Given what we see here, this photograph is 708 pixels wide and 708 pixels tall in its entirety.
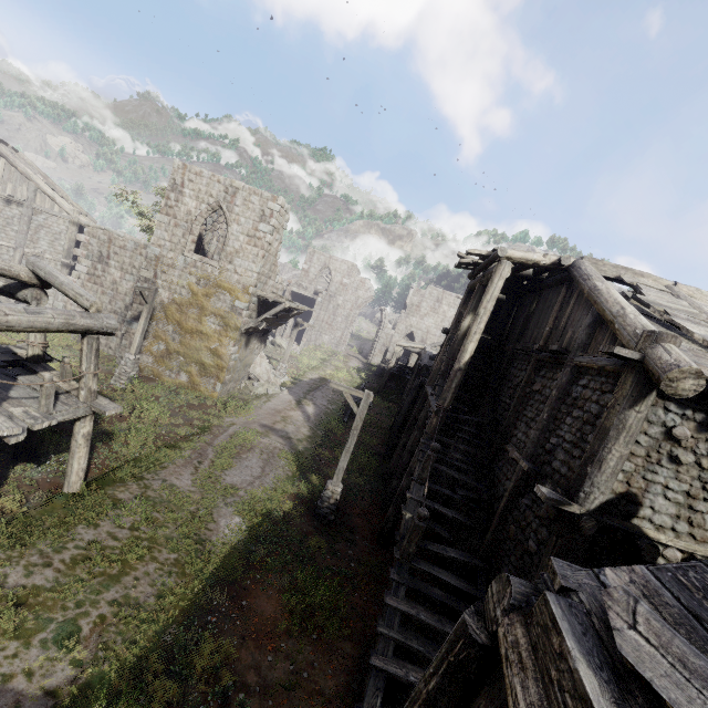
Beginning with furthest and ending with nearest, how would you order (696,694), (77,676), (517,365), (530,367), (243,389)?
(243,389) → (517,365) → (530,367) → (77,676) → (696,694)

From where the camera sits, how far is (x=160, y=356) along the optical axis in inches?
762

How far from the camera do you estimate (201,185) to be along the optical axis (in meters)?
18.5

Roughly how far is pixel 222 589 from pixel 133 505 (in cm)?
351

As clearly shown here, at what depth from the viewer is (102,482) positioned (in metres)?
10.5

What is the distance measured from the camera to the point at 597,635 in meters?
2.75

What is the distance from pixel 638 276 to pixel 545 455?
257 inches

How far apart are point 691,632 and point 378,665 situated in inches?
254

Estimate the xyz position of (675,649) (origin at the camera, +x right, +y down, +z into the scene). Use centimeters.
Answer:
(211, 194, 232)

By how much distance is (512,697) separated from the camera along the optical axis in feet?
8.92

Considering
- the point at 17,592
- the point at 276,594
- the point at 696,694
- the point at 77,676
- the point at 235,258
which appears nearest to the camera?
the point at 696,694

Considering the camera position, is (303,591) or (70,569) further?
(303,591)

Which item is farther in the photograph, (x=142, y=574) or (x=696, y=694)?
(x=142, y=574)

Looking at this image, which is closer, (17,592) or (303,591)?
(17,592)

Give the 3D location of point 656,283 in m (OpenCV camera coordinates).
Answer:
(8.91, -2.07, 10.42)

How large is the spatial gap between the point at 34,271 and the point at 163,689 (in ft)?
33.4

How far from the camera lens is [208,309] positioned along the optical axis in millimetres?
18984

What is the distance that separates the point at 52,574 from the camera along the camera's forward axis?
7.35 meters

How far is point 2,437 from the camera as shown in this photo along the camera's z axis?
7.38 meters

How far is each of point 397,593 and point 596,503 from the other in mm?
4787

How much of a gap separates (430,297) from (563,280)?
30.7 meters

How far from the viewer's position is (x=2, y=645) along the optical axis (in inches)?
233

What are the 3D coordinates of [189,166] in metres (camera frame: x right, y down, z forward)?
(-8.57, -9.78, 18.47)
